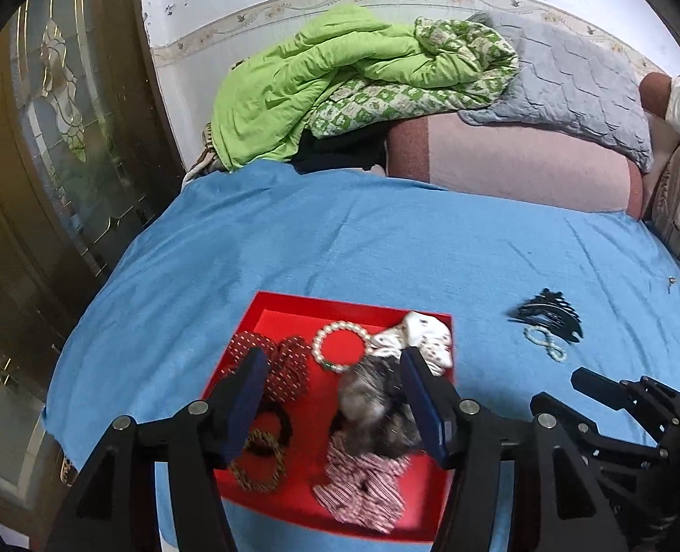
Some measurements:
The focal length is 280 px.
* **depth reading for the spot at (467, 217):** 0.49m
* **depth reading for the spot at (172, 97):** 0.79m
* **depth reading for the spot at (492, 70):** 0.43m
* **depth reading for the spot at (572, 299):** 0.32m
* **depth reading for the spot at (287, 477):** 0.20m
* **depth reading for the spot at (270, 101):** 0.58m
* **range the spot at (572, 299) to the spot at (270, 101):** 0.74m
